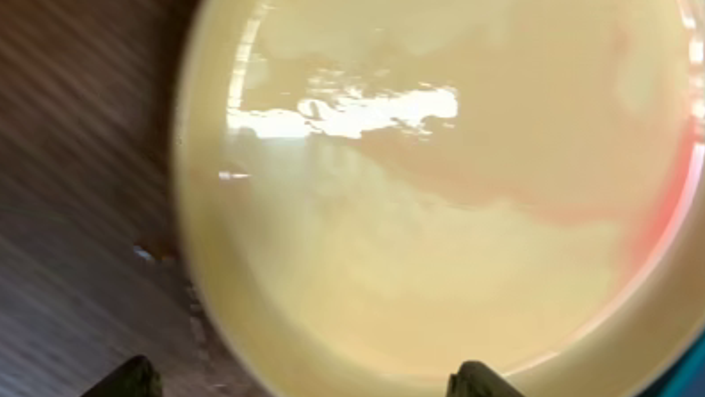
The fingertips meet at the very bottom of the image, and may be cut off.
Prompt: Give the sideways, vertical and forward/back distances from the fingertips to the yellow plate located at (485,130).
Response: Right: 5.6 centimetres / up: 0.7 centimetres / forward: 10.0 centimetres.

